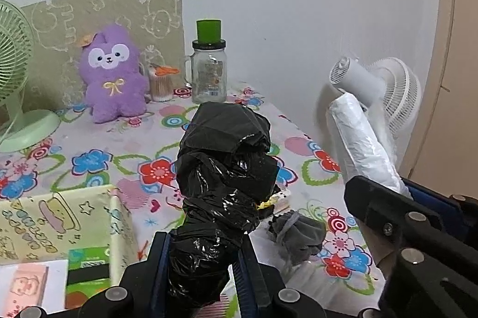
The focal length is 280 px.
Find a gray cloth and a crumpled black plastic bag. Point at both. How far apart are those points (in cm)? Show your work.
Gray cloth: pixel (297, 233), depth: about 27.1 cm
Crumpled black plastic bag: pixel (223, 178), depth: about 10.8 cm
Difference across the image: about 11.0 cm
Depth difference = 27.1 - 10.8 = 16.3 cm
Distance = sqrt(difference across the image^2 + depth difference^2) = sqrt(11.0^2 + 16.3^2) = 19.7 cm
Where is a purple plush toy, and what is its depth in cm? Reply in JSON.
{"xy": [112, 76], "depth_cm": 54.6}
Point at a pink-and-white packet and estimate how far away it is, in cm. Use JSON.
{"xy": [22, 291], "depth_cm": 23.3}
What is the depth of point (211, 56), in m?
0.56
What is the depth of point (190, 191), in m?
0.12
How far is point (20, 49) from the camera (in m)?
0.39
